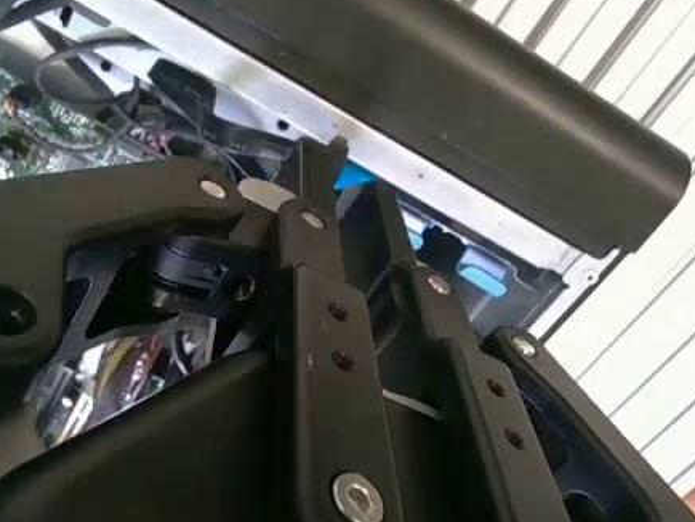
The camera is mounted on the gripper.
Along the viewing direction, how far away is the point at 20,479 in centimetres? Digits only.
6.0

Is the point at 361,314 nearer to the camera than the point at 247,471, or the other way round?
point at 247,471

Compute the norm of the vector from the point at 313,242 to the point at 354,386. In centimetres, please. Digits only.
3.7

